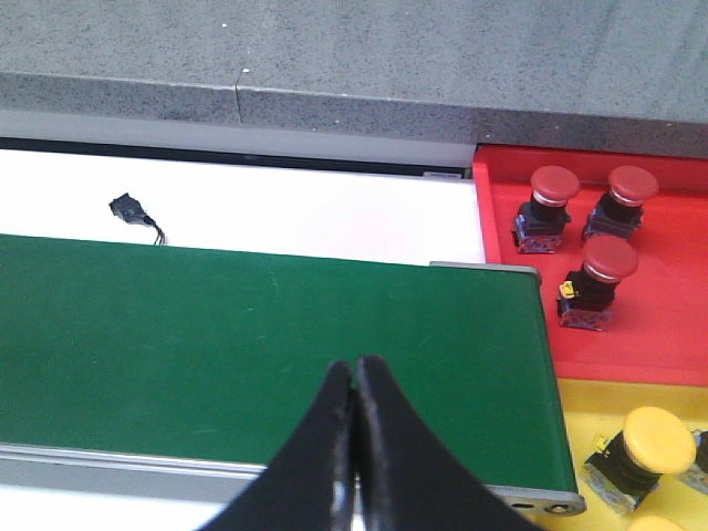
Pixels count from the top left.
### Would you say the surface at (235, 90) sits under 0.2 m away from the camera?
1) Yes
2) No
2)

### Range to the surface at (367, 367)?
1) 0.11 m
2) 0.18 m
1)

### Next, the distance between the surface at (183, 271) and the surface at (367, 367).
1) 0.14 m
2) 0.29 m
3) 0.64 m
2)

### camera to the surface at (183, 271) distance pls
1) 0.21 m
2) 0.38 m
2)

